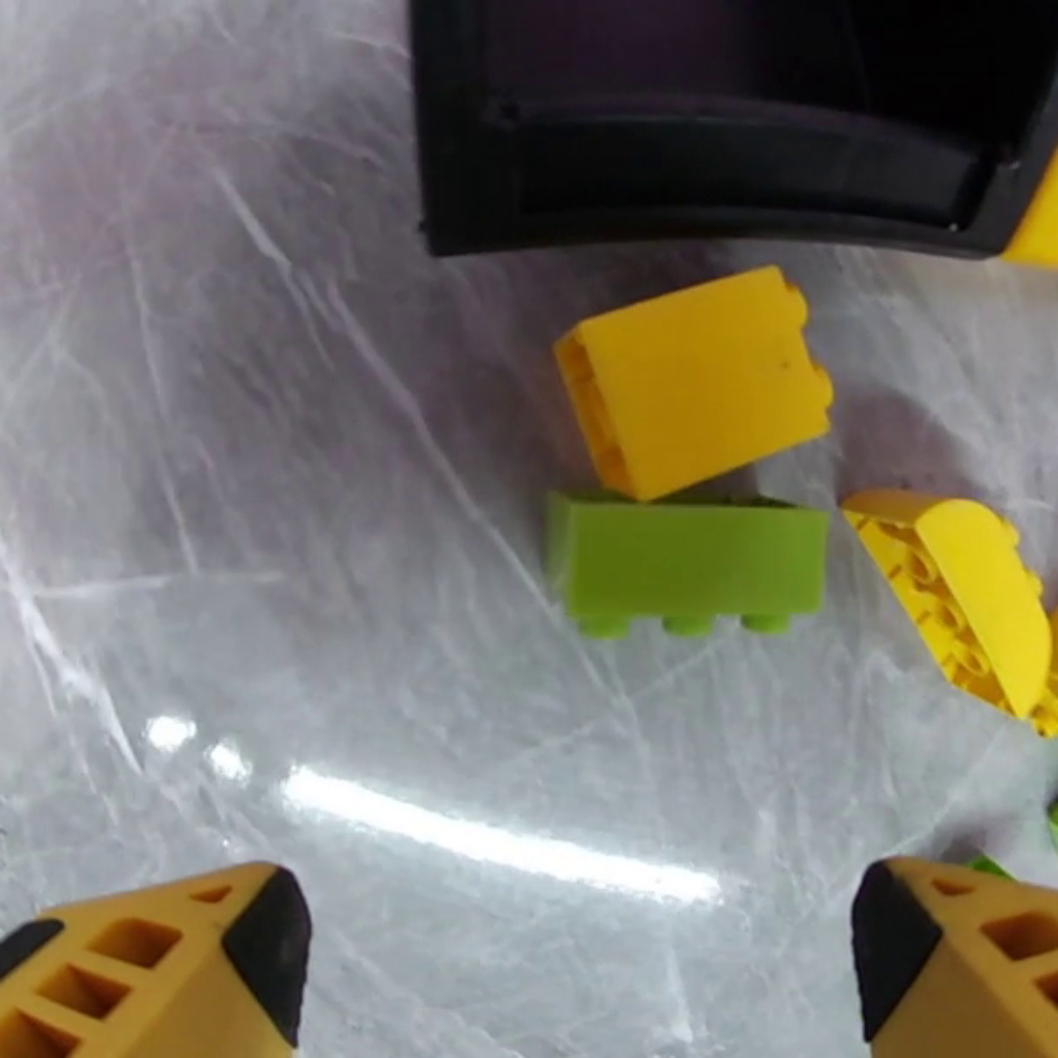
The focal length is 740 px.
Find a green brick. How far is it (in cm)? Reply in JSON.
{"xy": [689, 561], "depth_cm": 12.5}
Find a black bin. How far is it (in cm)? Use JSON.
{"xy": [745, 124], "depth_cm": 10.3}
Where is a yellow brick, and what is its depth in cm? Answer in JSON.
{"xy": [693, 380], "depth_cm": 12.0}
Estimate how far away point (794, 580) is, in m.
0.129
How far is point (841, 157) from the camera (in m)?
0.110
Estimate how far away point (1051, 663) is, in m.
0.167
